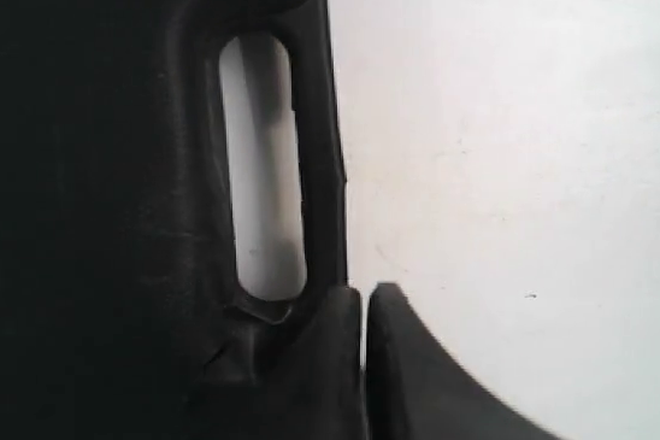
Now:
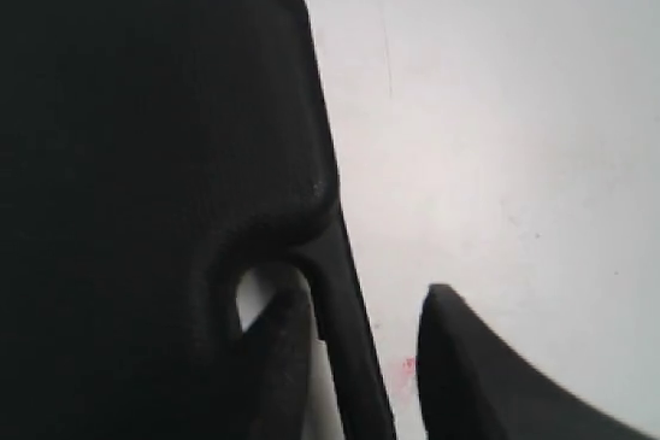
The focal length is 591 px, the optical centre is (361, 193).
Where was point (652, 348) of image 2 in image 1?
out of view
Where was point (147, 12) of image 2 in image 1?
out of view
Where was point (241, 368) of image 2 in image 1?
on the gripper
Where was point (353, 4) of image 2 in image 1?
out of view
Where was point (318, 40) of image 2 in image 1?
out of view
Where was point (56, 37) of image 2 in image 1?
out of view
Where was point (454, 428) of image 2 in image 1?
on the gripper
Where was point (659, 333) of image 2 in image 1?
out of view
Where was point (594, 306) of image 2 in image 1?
out of view
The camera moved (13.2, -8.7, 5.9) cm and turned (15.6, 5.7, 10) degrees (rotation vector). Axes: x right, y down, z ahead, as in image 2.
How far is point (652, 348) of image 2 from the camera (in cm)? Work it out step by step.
Same point in image 1: out of view, so can't triangulate
Depth ~ 23.3 cm
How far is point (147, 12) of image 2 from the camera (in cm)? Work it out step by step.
Same point in image 1: out of view, so can't triangulate
Depth ~ 16.3 cm
